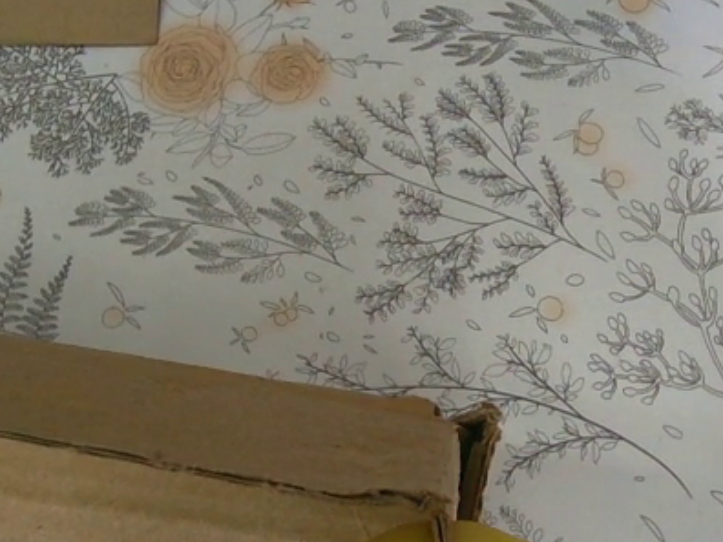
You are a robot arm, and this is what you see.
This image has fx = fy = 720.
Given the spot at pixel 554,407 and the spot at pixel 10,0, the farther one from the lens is the spot at pixel 10,0.
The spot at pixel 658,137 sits 25.9 centimetres from the camera.
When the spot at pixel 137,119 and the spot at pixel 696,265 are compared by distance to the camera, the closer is the spot at pixel 696,265.
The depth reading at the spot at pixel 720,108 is 25.8 centimetres.
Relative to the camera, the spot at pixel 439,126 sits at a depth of 27.3 centimetres.
